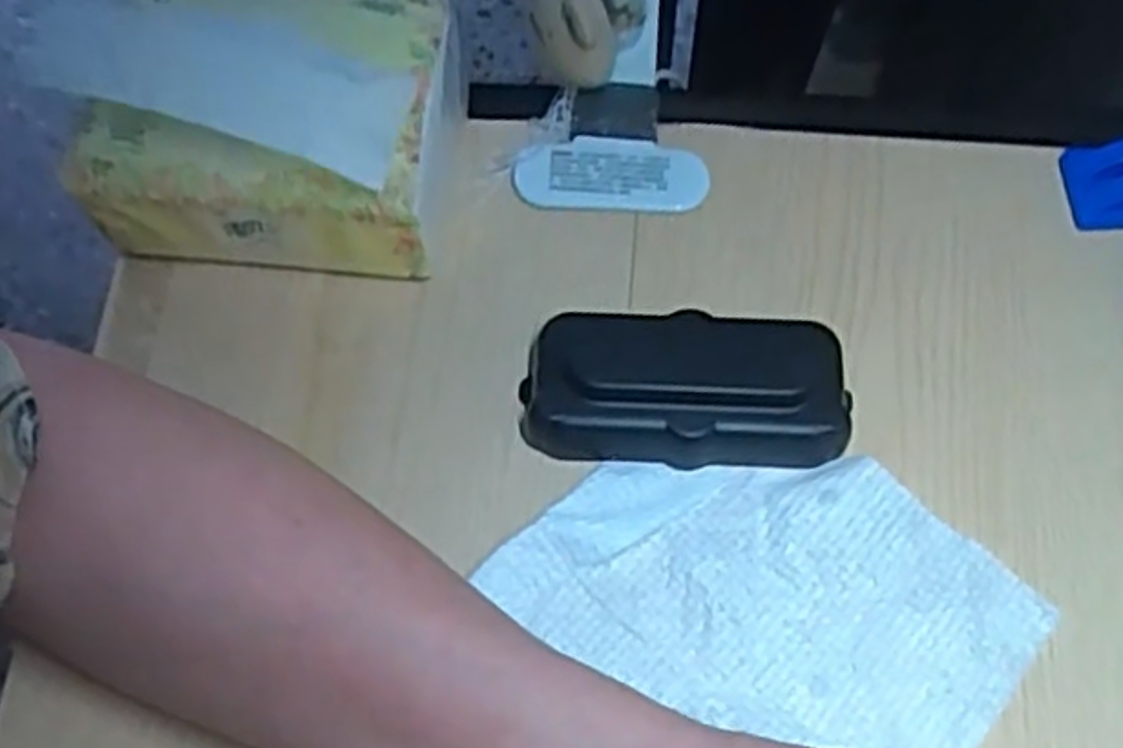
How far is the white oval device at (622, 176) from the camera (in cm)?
40.9
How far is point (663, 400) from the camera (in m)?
0.354
